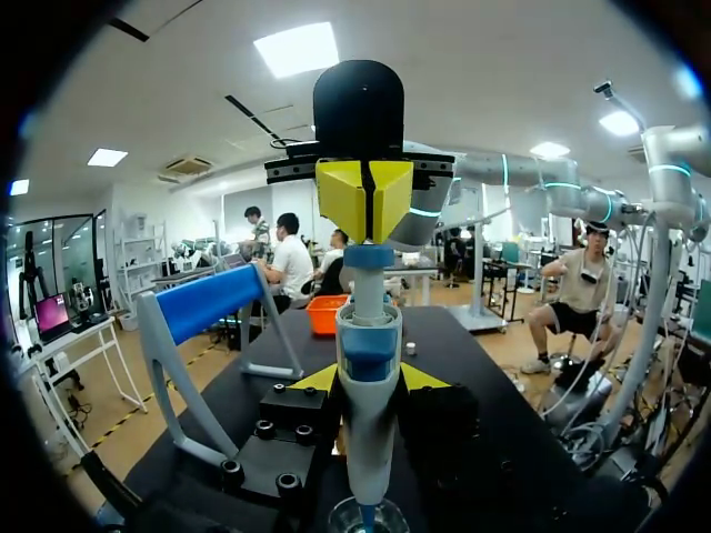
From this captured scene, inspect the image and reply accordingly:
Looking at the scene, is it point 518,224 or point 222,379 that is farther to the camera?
point 518,224

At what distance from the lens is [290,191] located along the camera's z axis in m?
5.340

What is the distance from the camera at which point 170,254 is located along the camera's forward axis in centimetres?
380.2

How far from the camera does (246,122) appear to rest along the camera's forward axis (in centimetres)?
217.3

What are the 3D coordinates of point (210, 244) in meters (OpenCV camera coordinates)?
(-1.935, -0.412, 2.433)

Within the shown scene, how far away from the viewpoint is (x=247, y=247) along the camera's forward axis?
3.079 m

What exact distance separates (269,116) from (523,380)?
12.153ft

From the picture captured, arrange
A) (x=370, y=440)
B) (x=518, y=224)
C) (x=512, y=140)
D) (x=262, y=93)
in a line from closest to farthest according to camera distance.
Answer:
(x=370, y=440) → (x=262, y=93) → (x=512, y=140) → (x=518, y=224)

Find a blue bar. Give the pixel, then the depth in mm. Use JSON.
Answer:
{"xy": [206, 301], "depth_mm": 285}

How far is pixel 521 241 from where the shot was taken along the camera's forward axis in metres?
3.640

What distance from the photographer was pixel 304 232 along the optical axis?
215.95 inches

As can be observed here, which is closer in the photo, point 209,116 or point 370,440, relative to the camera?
point 370,440

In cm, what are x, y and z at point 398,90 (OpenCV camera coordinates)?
(2.4, -14.4, 13.8)

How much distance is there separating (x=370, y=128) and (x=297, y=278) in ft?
6.798

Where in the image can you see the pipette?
[368,376]

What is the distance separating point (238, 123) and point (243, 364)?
300.6 centimetres

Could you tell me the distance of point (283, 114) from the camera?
2.226 metres

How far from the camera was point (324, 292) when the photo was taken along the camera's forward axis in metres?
2.630

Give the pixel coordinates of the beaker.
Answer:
(368, 518)

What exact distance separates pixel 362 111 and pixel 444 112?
313.4 cm
